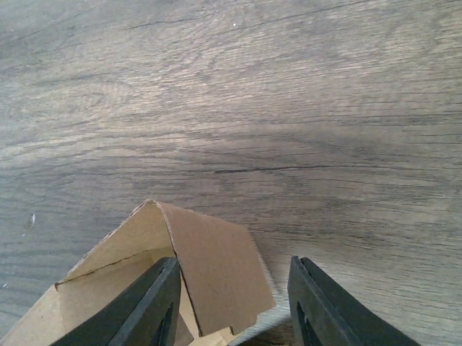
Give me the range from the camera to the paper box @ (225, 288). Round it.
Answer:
4 in
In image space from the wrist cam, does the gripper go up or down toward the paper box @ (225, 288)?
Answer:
down
